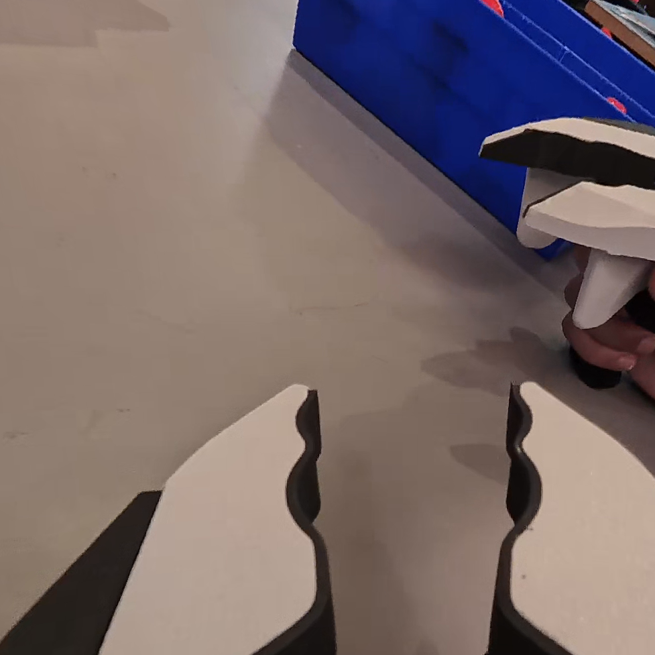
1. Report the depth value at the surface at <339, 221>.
Around 12.9 inches
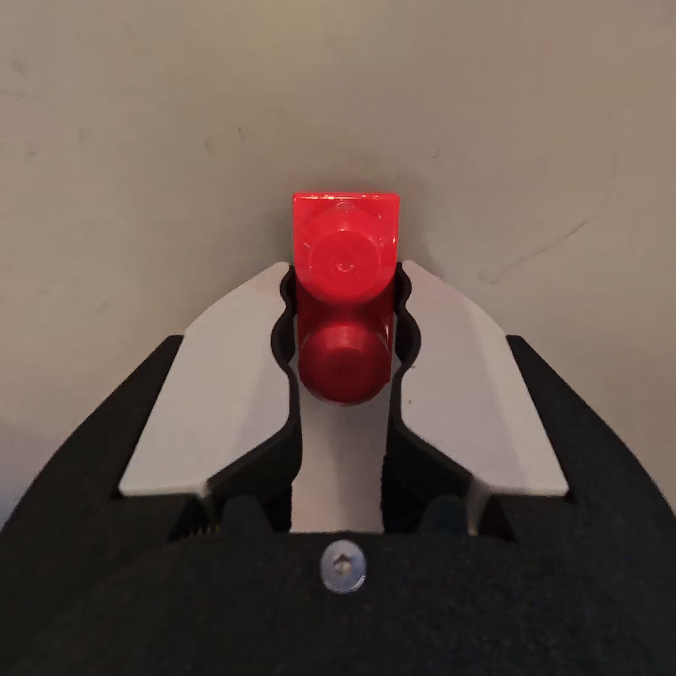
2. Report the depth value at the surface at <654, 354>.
Around 6.4 inches
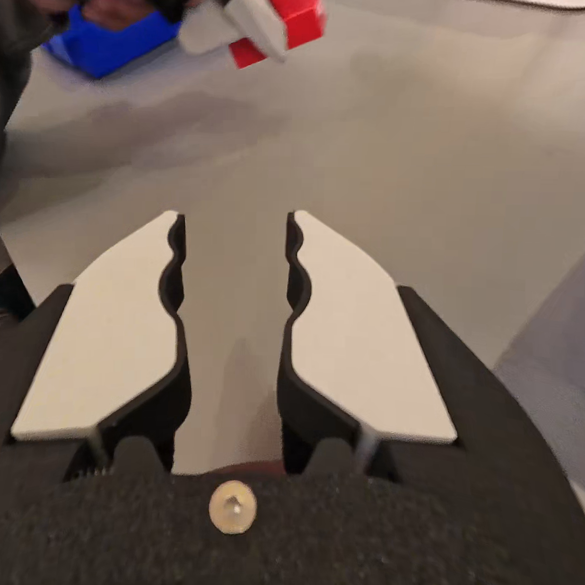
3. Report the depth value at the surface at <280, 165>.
Around 10.7 inches
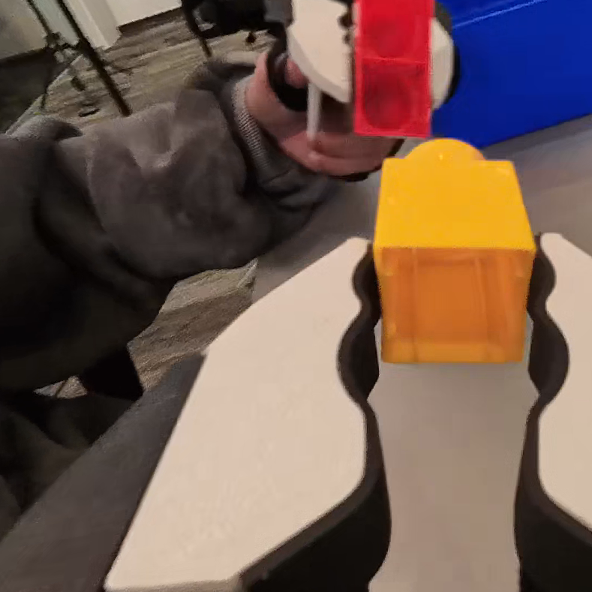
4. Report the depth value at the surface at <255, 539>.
Around 2.8 inches
